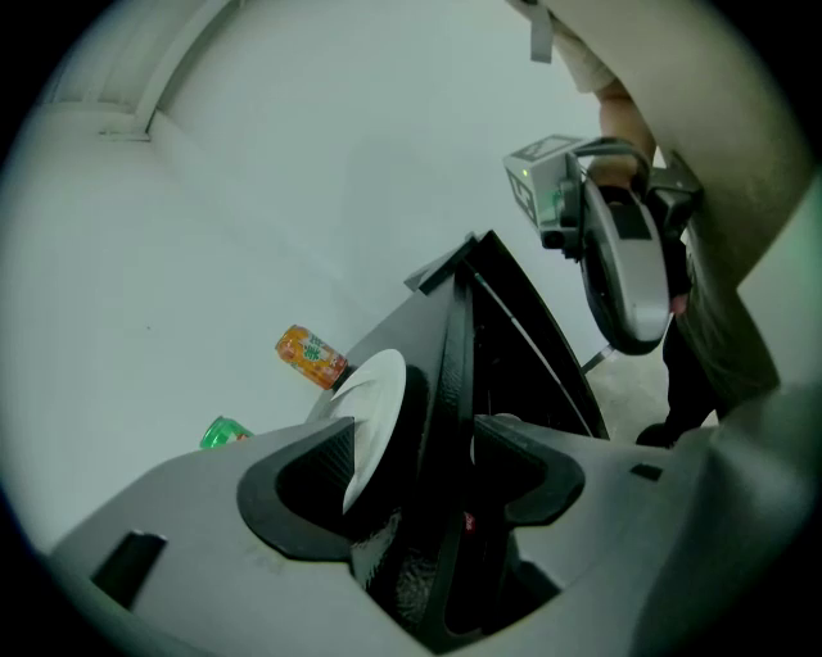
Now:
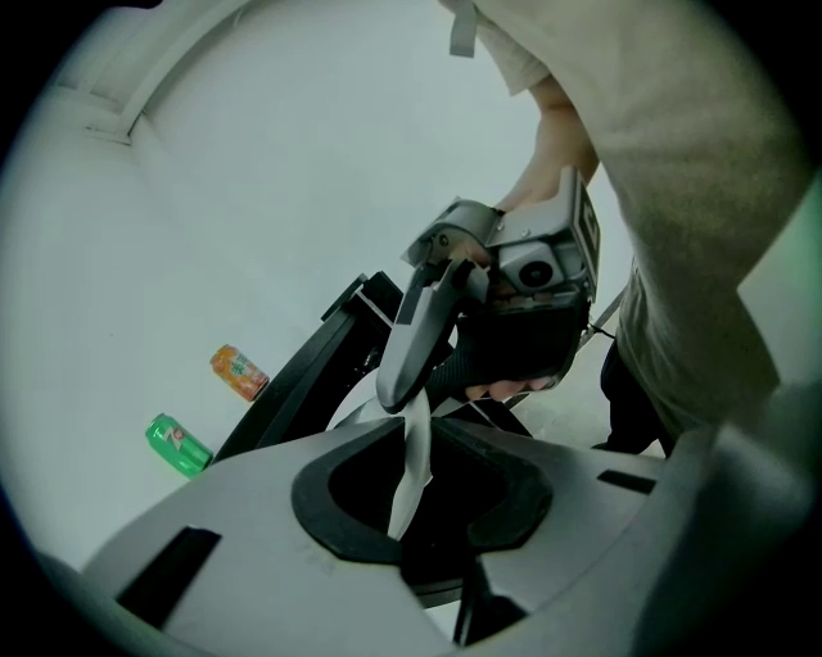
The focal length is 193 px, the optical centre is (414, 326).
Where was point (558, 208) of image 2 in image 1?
moved
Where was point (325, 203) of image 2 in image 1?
[381, 166]
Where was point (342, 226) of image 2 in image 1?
[402, 190]
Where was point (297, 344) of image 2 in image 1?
[356, 322]
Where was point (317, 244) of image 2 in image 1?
[376, 212]
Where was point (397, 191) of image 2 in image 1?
[461, 151]
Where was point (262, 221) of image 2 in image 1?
[310, 191]
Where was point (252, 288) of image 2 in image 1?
[304, 264]
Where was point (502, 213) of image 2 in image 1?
moved
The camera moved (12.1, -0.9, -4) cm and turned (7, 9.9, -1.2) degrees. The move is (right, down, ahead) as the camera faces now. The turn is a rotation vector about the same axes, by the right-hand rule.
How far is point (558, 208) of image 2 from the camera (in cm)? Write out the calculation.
Same point in image 1: it moved, so can't triangulate
Depth by eye ≈ 7.5 cm
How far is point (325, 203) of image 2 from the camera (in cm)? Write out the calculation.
Same point in image 1: (381, 166)
Lens distortion: too large to triangulate
Depth by eye ≈ 54.4 cm
